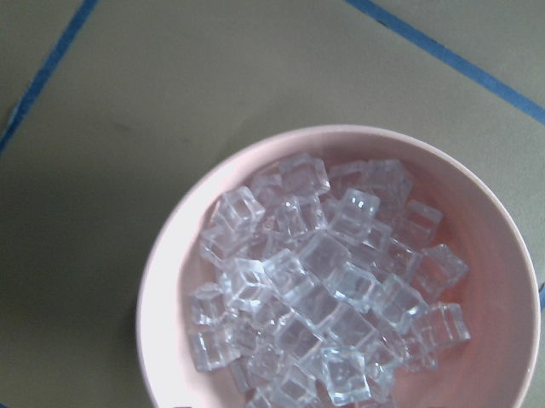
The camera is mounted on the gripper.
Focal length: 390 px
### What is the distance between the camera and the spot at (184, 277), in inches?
approximately 9.5 in

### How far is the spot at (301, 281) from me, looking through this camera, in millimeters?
approximately 232 mm

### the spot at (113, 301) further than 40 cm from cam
no

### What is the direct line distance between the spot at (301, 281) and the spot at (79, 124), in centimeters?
approximately 20.1 cm

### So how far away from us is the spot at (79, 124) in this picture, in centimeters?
approximately 29.3 cm

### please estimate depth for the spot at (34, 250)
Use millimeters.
approximately 294 mm

